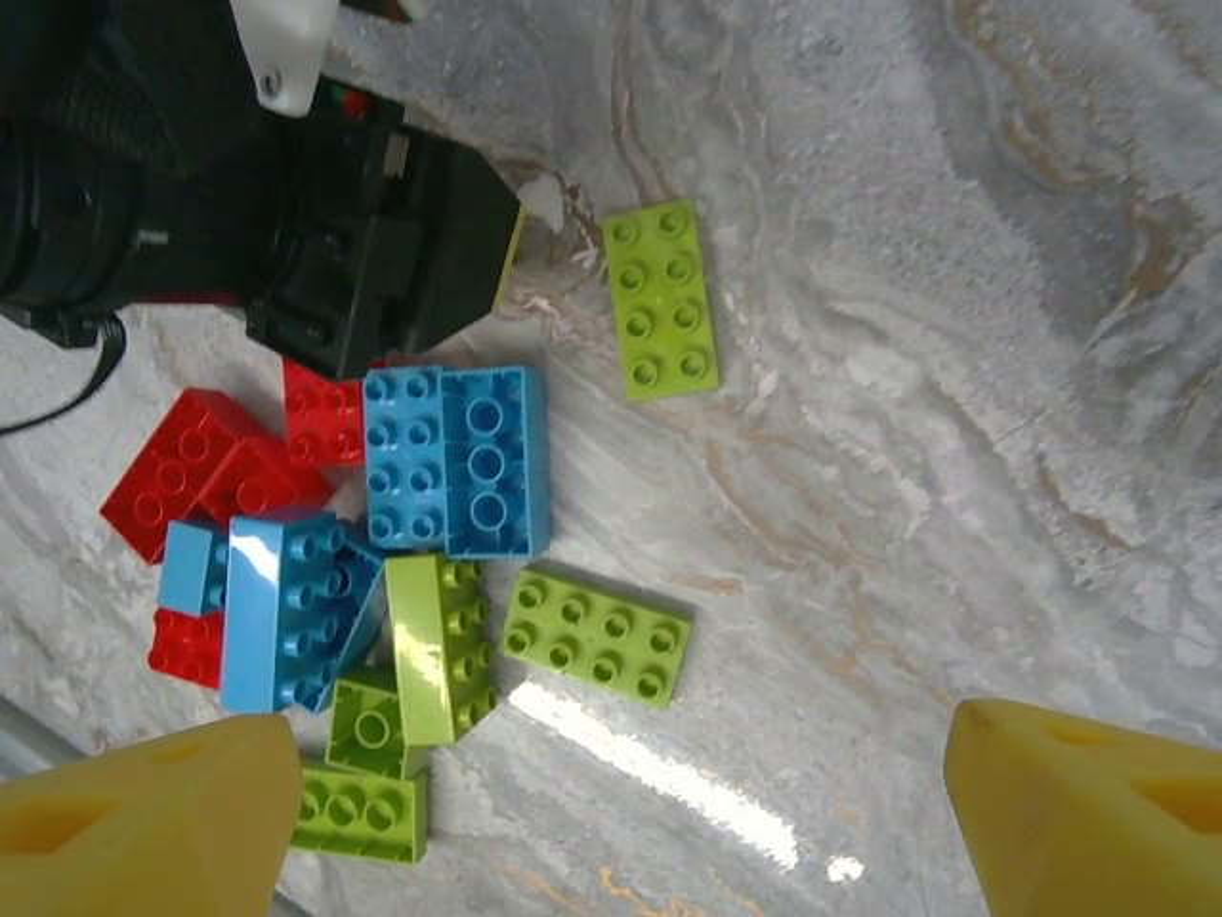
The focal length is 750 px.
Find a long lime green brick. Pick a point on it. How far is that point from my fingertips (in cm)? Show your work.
Where the fingertips would meet: at (622, 741), depth ~ 9.3 cm
Long lime green brick: at (655, 262), depth ~ 25.1 cm
Forward = object depth - fingertip depth = 25.1 - 9.3 = 15.8 cm
Right of the fingertips ~ 1.3 cm
Down from the fingertips ~ -10.1 cm
Straight-line distance = sqrt(forward**2 + right**2 + down**2) = sqrt(15.8**2 + 1.3**2 + (-10.1)**2) = 18.8 cm
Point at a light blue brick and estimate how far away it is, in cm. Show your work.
Position in the image: (197, 545)
Edge pixels: (190, 613), (197, 524)
Size in pixels = sqrt((197 - 190)**2 + (613 - 524)**2) = 89 px
Physical size ~ 3.3 cm
Distance from the camera = focal length * physical size / size in pixels = 750 * 3.3 / 89 = 27.8 cm
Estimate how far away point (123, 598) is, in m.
0.314
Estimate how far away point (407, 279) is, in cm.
18.8
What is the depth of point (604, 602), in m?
0.258
